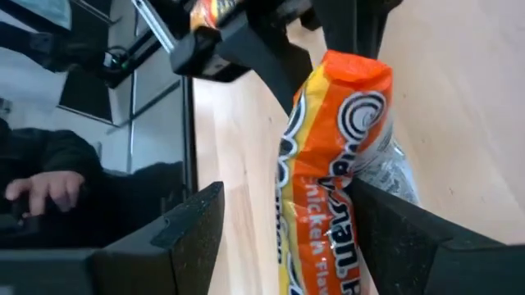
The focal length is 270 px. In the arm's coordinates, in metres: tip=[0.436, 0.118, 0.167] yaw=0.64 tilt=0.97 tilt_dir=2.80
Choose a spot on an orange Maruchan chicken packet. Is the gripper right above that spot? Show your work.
Orange Maruchan chicken packet: at (340, 124)
Where the gripper would land: (395, 226)
Gap right in the image: about 0.032 m, ignoring height (the point only appears left of the landing spot because of the viewpoint)
Gap up in the image: about 0.014 m
Image right, in the arm's axes = (cos(yaw), sin(yaw)) = (cos(0.64), sin(0.64)) = (0.802, 0.597)
Image up, in the arm's axes = (-sin(yaw), cos(yaw)) = (-0.597, 0.802)
Move = gap right * image right + gap up * image up = 0.032 * (0.802, 0.597) + 0.014 * (-0.597, 0.802) = (0.017, 0.030) m
New position = tip + move = (0.436, 0.118) + (0.017, 0.030) = (0.453, 0.148) m
Distance to move = sqrt(0.017^2 + 0.030^2) = 0.034 m
Lined up (within 0.02 m)? 0.034 >= 0.02, so no
